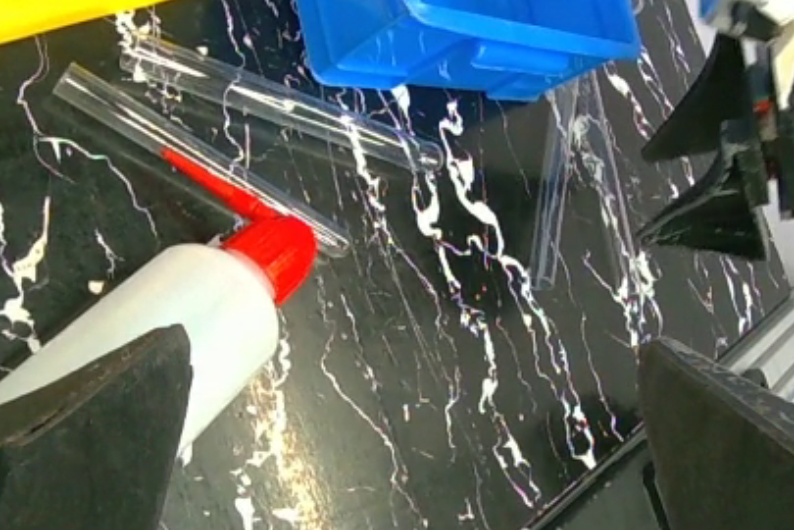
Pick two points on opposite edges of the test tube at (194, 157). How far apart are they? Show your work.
True size ≈ 14.6 cm
Edge pixels: (64, 77), (346, 251)
Size in pixels = √((346 − 64)² + (251 − 77)²) = 331 px
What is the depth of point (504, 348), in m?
0.448
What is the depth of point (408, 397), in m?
0.392
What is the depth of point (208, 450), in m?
0.315
